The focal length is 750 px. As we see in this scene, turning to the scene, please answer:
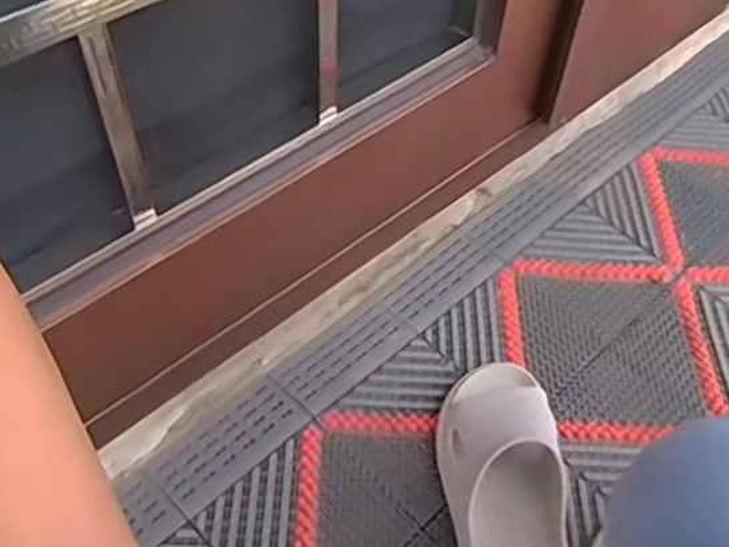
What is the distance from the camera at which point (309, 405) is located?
29.19 inches

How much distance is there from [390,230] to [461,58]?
22.2cm

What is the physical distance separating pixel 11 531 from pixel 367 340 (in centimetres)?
62.8

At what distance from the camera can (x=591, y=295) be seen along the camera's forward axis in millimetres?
853

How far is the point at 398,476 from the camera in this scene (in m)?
0.704

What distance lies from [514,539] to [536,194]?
1.515 ft

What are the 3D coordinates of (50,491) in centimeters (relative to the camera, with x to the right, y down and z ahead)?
(-8.0, 5.5, 19.2)

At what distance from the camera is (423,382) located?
0.769 meters

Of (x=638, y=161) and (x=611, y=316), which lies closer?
(x=611, y=316)

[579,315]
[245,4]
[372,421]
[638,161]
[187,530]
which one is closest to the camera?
[245,4]

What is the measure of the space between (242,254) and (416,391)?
24.4cm

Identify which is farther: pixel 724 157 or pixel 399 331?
pixel 724 157

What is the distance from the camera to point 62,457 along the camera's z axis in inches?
7.89

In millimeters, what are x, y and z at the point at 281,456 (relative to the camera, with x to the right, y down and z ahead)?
(-78, 173, 708)

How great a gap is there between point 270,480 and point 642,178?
2.021 feet

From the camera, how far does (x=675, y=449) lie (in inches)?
14.35

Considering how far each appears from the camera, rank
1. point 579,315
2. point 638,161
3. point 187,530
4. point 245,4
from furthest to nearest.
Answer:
1. point 638,161
2. point 579,315
3. point 187,530
4. point 245,4

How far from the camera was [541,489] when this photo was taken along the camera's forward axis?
680 mm

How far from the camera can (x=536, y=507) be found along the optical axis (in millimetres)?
666

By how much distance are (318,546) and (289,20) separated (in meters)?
0.446

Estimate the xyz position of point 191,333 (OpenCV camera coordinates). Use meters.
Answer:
(-0.181, 0.064, 0.792)

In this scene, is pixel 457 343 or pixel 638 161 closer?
pixel 457 343

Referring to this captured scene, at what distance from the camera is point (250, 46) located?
60.0cm
